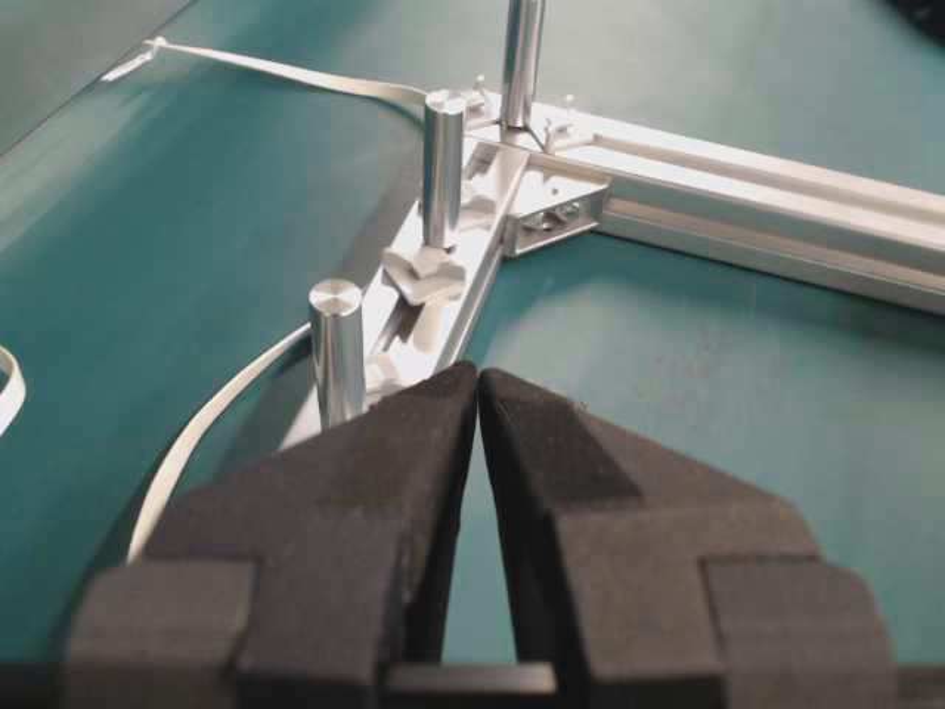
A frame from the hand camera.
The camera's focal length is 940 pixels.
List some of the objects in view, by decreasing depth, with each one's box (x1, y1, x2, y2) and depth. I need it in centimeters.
1. metal cylinder: [501, 0, 545, 129]; 33.6 cm
2. white plastic clip: [381, 247, 467, 306]; 28.7 cm
3. metal cylinder: [422, 90, 467, 248]; 27.2 cm
4. white strap: [127, 323, 310, 563]; 26.7 cm
5. metal cylinder: [309, 279, 366, 430]; 21.8 cm

